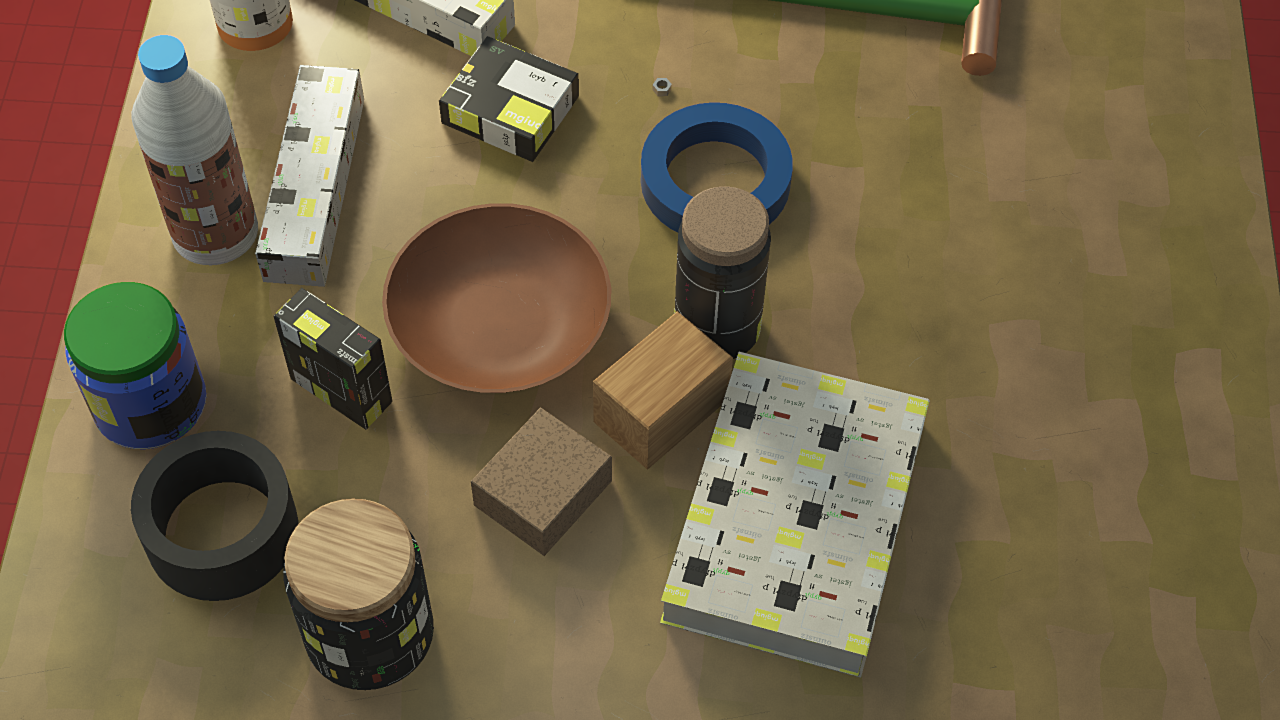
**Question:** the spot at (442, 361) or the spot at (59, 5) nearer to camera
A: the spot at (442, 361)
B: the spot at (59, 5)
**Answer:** A

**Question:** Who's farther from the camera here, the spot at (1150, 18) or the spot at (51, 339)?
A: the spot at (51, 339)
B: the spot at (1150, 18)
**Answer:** A

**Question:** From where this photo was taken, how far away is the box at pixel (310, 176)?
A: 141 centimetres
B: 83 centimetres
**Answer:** A

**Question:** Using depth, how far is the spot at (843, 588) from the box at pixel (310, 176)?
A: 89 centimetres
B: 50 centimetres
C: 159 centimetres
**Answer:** B

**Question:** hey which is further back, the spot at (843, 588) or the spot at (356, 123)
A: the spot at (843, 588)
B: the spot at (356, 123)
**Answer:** B

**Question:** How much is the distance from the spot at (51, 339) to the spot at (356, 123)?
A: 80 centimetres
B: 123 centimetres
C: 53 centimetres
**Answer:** A

